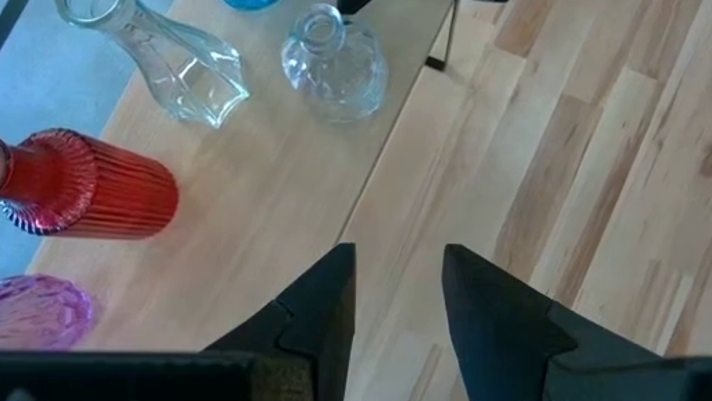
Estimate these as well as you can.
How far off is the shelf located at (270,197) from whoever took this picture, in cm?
~31.5 centimetres

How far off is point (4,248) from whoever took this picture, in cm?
~142.5 centimetres

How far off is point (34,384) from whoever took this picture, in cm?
~3.6 centimetres

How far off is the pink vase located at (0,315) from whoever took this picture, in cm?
~25.2 centimetres

